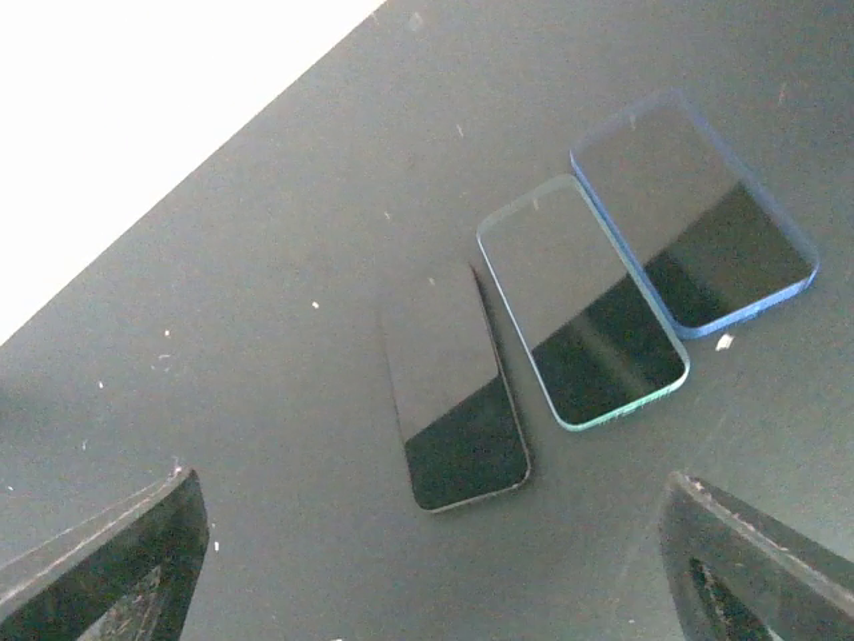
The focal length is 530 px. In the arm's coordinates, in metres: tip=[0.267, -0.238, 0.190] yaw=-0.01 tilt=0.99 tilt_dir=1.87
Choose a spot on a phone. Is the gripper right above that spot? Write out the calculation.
Phone: pixel (715, 250)
Going straight down, the gripper lands at: (600, 560)
Offset right in the picture ≈ 0.080 m
Offset up in the picture ≈ 0.145 m
Picture right, in the arm's axes = (cos(yaw), sin(yaw)) = (cos(-0.01), sin(-0.01)) = (1.000, -0.010)
Picture up, in the arm's axes = (-sin(yaw), cos(yaw)) = (0.010, 1.000)
Move = offset right × picture right + offset up × picture up = 0.080 × (1.000, -0.010) + 0.145 × (0.010, 1.000) = (0.081, 0.144) m
Target = tip + move = (0.267, -0.238) + (0.081, 0.144) = (0.348, -0.094) m
Distance to move = √(0.081² + 0.144²) = 0.165 m
Lined up (within 0.02 m)? 0.165 ≥ 0.02, so no
